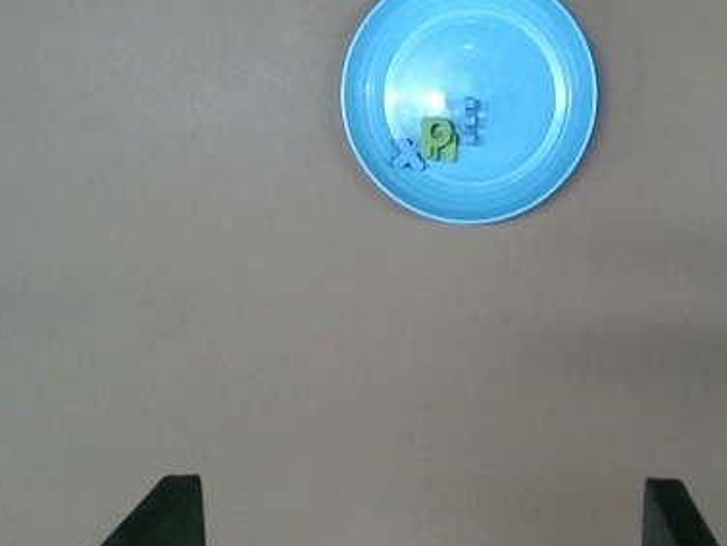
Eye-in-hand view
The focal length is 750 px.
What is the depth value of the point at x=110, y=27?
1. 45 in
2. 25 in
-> 2.
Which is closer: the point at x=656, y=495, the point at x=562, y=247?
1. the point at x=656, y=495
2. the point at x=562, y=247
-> 1.
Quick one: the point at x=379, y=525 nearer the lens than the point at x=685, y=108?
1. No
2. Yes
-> 1.
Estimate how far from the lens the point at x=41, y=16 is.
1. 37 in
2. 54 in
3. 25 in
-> 3.
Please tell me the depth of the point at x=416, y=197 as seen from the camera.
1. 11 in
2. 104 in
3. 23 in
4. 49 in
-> 3.
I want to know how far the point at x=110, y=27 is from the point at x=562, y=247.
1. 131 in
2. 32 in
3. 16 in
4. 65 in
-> 3.
